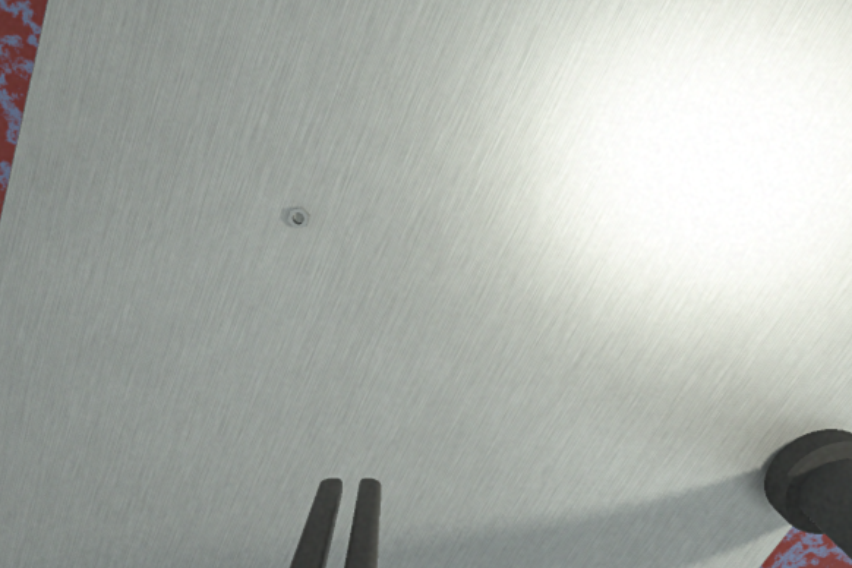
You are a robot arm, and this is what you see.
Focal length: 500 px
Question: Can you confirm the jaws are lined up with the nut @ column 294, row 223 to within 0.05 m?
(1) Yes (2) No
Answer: 2

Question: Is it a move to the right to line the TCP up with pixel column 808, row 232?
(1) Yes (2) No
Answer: 1

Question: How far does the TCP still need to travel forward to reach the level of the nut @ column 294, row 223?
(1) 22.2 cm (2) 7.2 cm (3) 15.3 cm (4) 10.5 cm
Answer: 1

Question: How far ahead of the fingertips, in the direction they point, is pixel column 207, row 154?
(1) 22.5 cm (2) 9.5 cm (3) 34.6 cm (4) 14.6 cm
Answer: 1

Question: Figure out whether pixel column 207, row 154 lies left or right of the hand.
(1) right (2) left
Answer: 2

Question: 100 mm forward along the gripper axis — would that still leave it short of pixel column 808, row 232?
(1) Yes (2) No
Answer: 1

